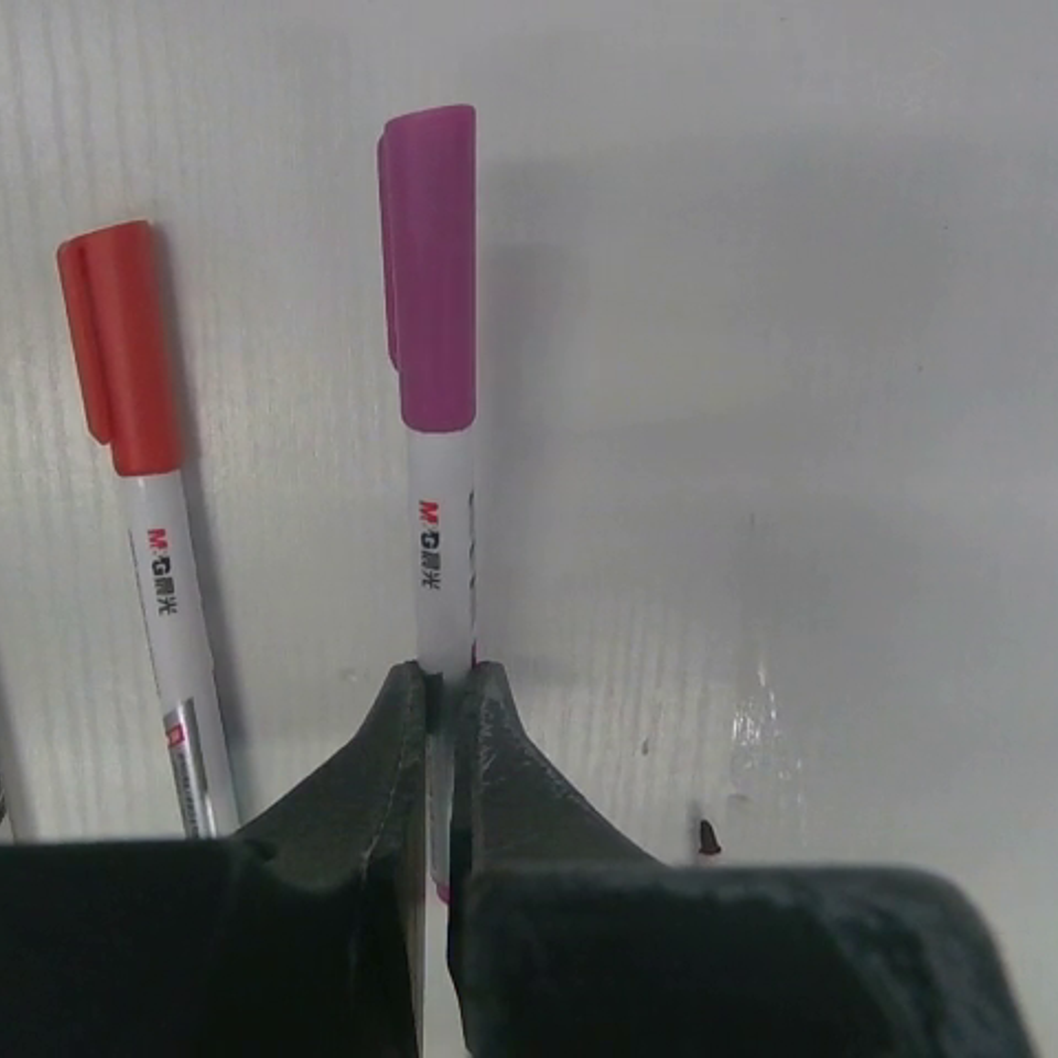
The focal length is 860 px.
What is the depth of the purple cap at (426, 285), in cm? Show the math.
True span ≈ 4.0 cm
Opposite edges: (426, 111), (426, 430)
Span in pixels = 430 - 111 = 319 px
Distance = focal length · true span / span in pixels = 860 · 4.0 / 319 = 10.8 cm
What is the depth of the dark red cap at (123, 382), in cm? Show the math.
True span ≈ 3.9 cm
Opposite edges: (103, 230), (135, 474)
Span in pixels = √((135 - 103)² + (474 - 230)²) = 246 px
Distance = focal length · true span / span in pixels = 860 · 3.9 / 246 = 13.6 cm
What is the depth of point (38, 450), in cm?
14.9
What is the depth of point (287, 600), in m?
0.159
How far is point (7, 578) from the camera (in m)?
0.153
